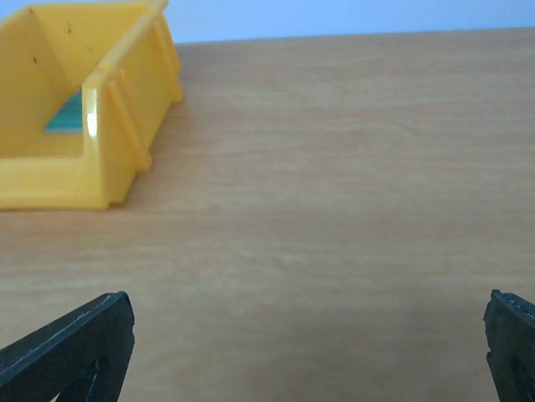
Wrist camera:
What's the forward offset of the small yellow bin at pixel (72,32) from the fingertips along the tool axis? Roughly 26.3 cm ahead of the tips.
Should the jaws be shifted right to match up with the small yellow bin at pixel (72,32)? No
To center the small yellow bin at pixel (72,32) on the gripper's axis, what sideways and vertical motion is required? It's 19.6 cm to the left and 4.5 cm up.
